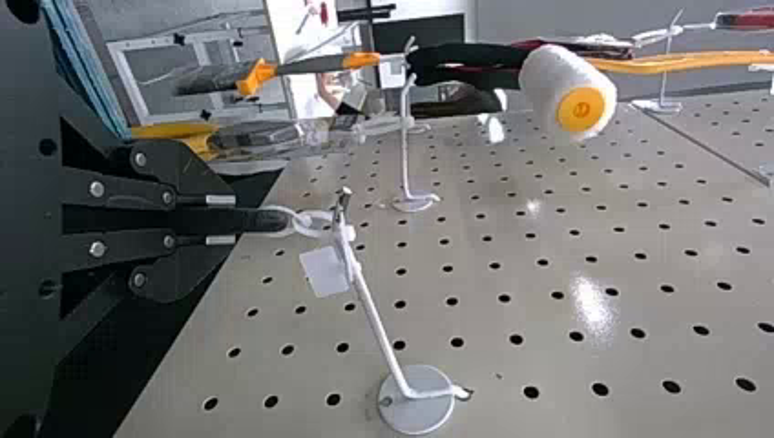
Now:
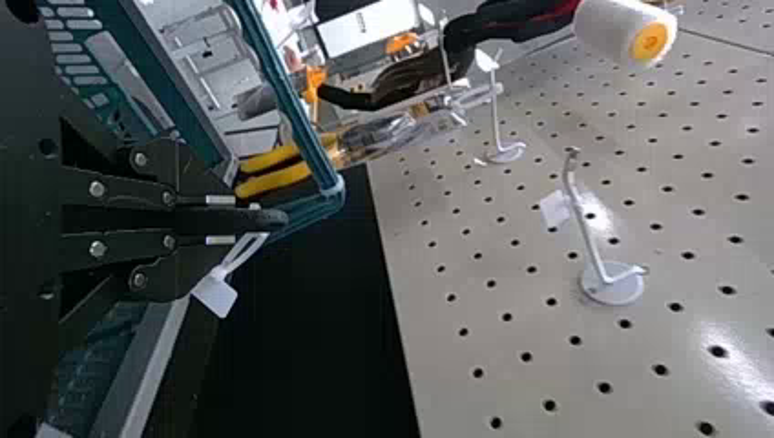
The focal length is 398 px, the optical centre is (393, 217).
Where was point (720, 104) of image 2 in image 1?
[669, 213]
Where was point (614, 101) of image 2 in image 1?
[560, 178]
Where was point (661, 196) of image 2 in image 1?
[546, 301]
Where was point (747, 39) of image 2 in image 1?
[731, 152]
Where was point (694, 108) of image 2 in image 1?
[639, 209]
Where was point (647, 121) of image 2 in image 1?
[581, 209]
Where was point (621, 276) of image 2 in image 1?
[433, 394]
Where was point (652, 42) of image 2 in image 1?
[585, 111]
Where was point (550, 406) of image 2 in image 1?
out of view
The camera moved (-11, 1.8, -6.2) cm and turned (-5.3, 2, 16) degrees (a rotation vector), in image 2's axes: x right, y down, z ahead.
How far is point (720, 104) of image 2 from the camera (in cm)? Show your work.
Match in image 1: (669, 213)
Lens distortion: small
Corrected for the turn = (669, 213) rotated by (5.3, -2, -16) degrees = (636, 103)
Shift in x = 636 - 720 = -84 px
Pixels from centre = 636 - 393 = 243 px
Depth = (focal length * move right - pixels from centre * move ahead) / shift = (398 * (-11) - 243 * (-6.2)) / (-84) = (-4378 - (-1506.6)) / (-84) = -2871.4 / (-84) = 34.2 cm
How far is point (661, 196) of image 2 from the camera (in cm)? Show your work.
Match in image 1: (546, 301)
Lens distortion: small
Corrected for the turn = (546, 301) rotated by (5.3, -2, -16) degrees = (541, 221)
Shift in x = 541 - 661 = -120 px
Pixels from centre = 541 - 393 = 148 px
Depth = (focal length * move right - pixels from centre * move ahead) / shift = (398 * (-11) - 148 * (-6.2)) / (-120) = (-4378 - (-917.6)) / (-120) = -3460.4 / (-120) = 28.8 cm
